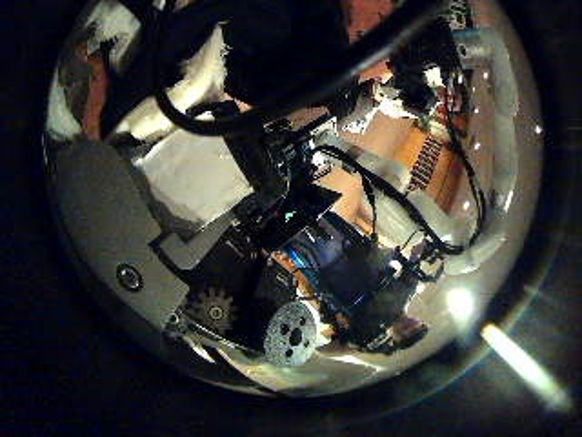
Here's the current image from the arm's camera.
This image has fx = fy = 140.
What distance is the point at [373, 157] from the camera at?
The point at [373, 157] sits about 36.3 centimeters away.

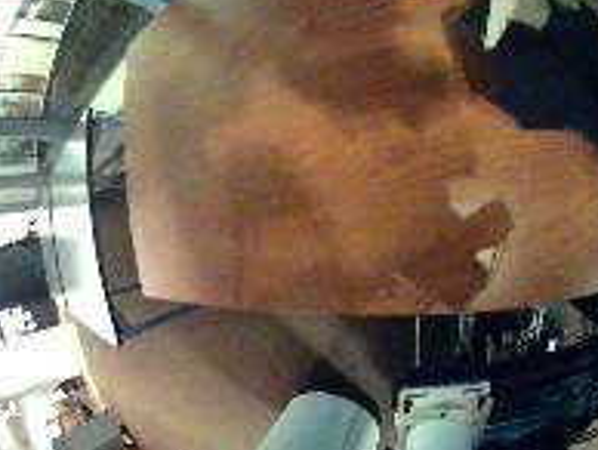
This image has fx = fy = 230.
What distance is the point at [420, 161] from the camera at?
The point at [420, 161] sits about 20.1 centimeters away.

